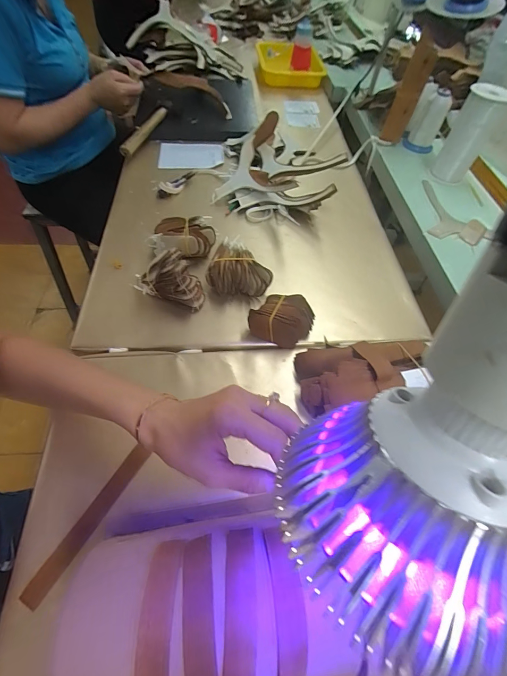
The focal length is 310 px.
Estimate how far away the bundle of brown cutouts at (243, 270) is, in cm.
49.7
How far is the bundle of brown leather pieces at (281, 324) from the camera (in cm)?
44.4
